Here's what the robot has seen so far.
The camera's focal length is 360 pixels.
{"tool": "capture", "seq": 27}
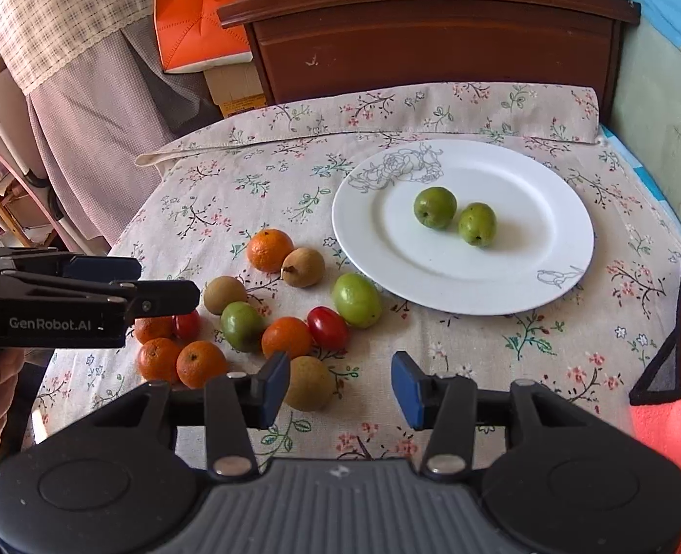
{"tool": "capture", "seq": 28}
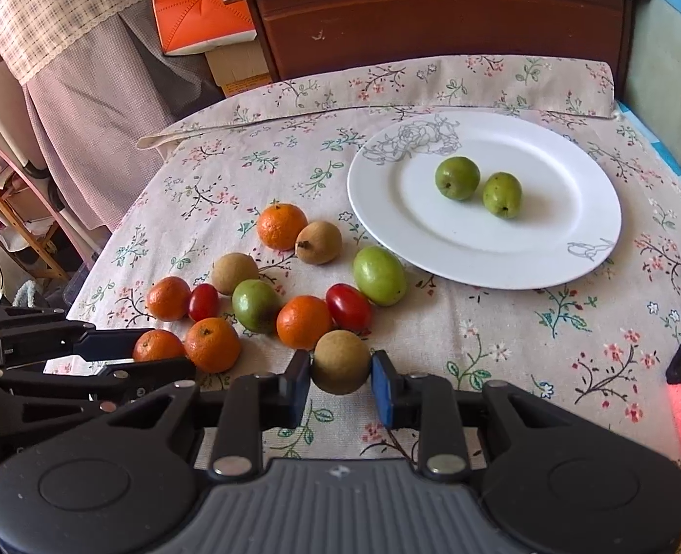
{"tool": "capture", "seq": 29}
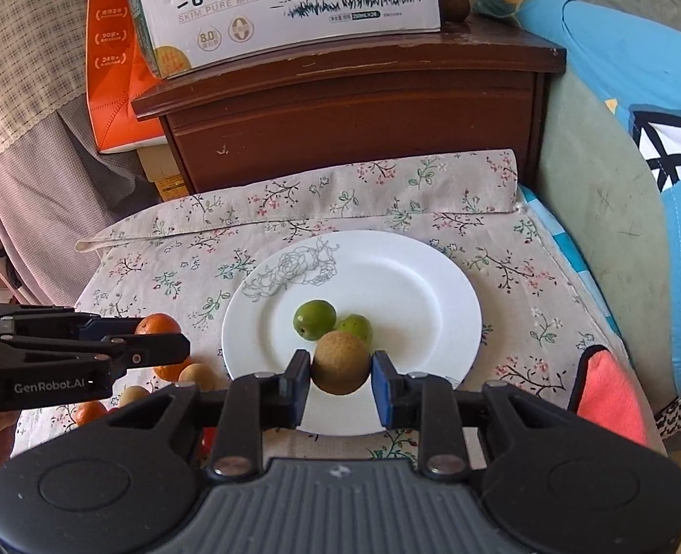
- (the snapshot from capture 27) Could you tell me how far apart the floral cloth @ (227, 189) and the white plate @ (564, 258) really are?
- 31.2cm
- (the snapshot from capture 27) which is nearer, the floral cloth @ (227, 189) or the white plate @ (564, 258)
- the white plate
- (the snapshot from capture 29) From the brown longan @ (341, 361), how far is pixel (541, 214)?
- 32.6cm
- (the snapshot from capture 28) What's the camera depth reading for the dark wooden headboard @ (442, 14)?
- 30.3cm
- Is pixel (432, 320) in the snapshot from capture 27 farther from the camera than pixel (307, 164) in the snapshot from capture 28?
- no
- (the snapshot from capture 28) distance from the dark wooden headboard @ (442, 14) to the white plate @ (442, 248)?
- 28.4cm
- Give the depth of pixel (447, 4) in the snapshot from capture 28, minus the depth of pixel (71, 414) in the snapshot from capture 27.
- 8.1cm
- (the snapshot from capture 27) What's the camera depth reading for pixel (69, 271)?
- 18.1cm
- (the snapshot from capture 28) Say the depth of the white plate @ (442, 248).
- 20.8cm
